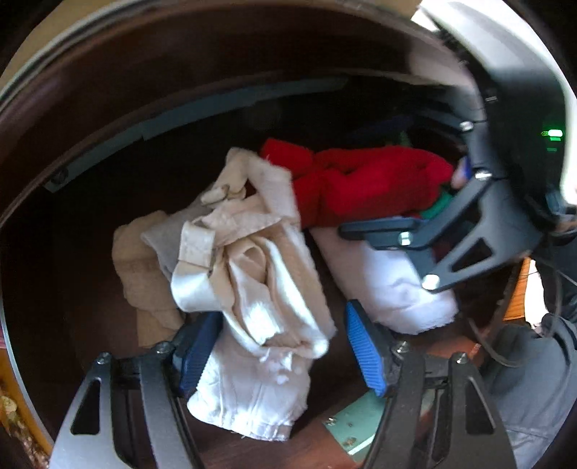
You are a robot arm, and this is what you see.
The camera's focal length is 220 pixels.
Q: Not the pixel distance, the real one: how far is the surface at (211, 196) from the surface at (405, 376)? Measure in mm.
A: about 110 millimeters
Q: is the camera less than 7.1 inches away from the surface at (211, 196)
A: yes
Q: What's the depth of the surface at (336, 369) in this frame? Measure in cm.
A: about 15.0 centimeters
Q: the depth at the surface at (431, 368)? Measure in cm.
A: about 6.0 centimeters
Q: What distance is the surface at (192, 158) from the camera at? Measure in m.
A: about 0.176 meters
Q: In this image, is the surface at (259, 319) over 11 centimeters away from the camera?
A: no
